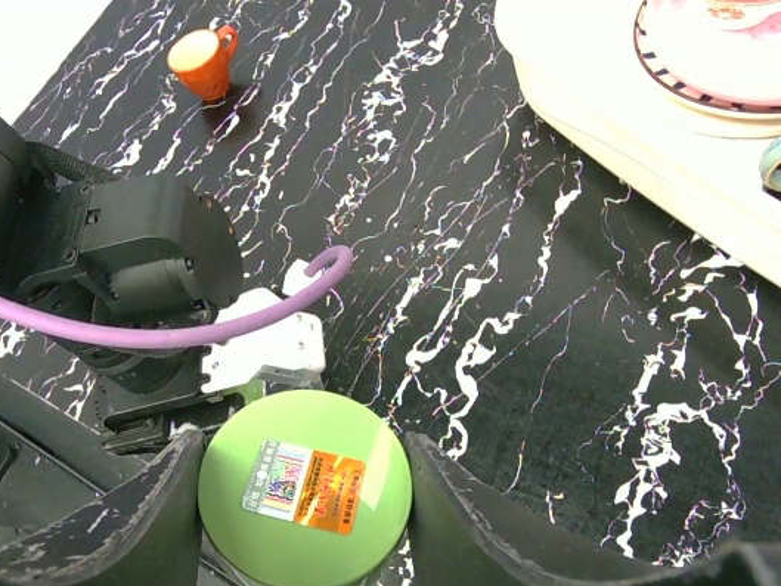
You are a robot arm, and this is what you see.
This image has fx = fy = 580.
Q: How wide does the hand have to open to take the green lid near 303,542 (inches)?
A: 1.9
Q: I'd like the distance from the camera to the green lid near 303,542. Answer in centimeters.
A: 12.1
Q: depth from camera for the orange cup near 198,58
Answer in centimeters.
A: 62.6
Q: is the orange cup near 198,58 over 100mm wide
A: no
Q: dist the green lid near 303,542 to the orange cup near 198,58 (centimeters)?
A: 63.6
